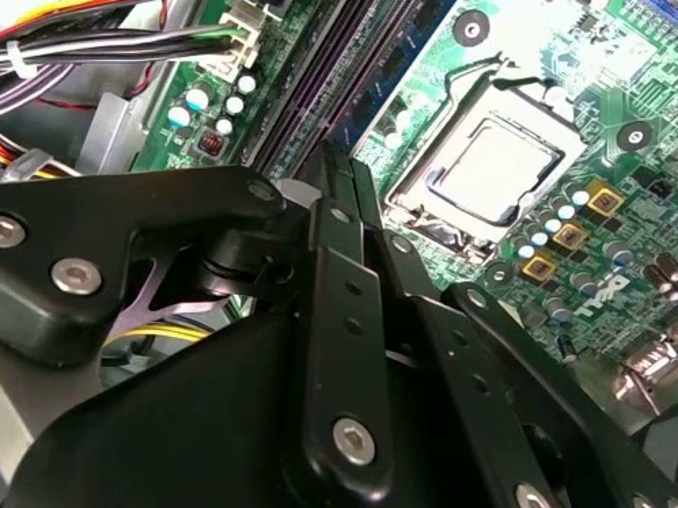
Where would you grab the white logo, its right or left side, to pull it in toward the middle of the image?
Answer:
Left.
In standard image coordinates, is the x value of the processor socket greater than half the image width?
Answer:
Yes.
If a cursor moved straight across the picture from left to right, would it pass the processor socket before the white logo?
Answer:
Yes.
